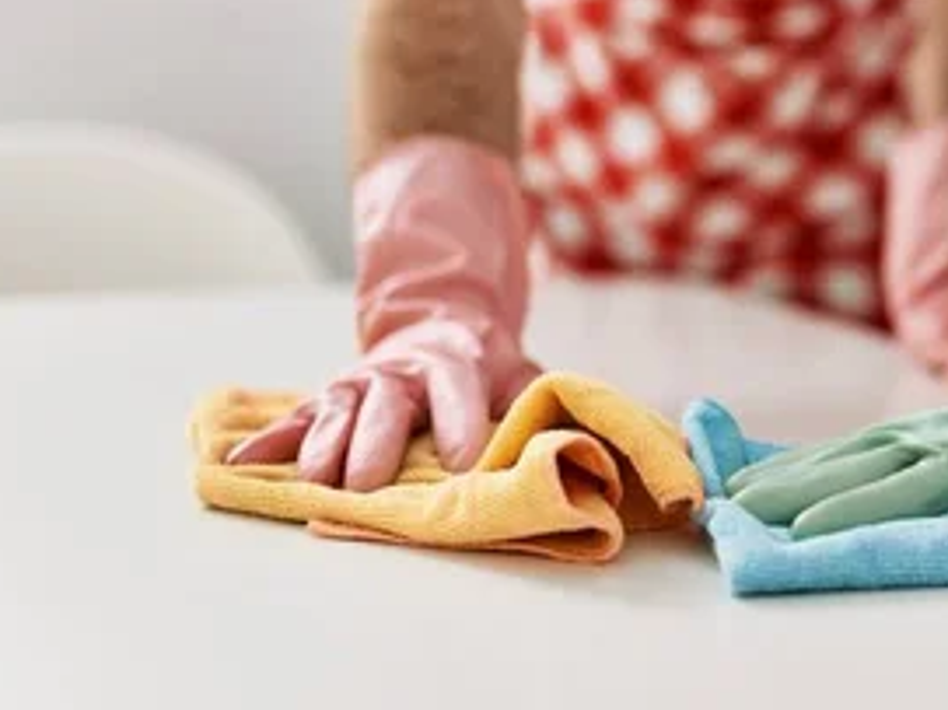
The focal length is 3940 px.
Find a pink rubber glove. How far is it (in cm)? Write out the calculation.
Pixel: (421, 320)
Opposite edges: (358, 491), (484, 148)
Span in pixels = √((484 - 358)² + (491 - 148)²) = 365 px
True span ≈ 16.2 cm
Distance = focal length × true span / span in pixels = 3940 × 16.2 / 365 = 174.9 cm
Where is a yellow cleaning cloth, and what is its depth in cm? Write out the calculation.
Pixel: (494, 505)
Opposite edges: (197, 473), (701, 484)
Span in pixels = √((701 - 197)² + (484 - 473)²) = 504 px
True span ≈ 19.3 cm
Distance = focal length × true span / span in pixels = 3940 × 19.3 / 504 = 150.9 cm
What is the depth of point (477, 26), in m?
1.826
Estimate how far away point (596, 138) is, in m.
2.265
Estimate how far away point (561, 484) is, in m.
1.480
